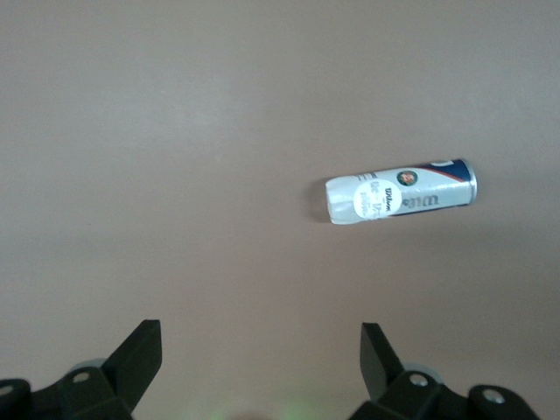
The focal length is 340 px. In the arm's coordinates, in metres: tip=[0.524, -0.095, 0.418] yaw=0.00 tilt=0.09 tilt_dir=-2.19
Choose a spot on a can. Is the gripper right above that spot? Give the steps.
Can: pixel (416, 188)
Spot straight below the gripper: (290, 209)
Gap right in the image ~ 0.189 m
Gap up in the image ~ 0.040 m
Image right, in the arm's axes = (cos(yaw), sin(yaw)) = (cos(0.00), sin(0.00)) = (1.000, 0.000)
Image up, in the arm's axes = (-sin(yaw), cos(yaw)) = (0.000, 1.000)
Move = gap right * image right + gap up * image up = 0.189 * (1.000, 0.000) + 0.040 * (0.000, 1.000) = (0.189, 0.040) m
Target = tip + move = (0.524, -0.095) + (0.189, 0.040) = (0.713, -0.055) m
Distance to move = sqrt(0.189**2 + 0.040**2) = 0.193 m
Lined up (within 0.02 m)? 0.193 >= 0.02, so no
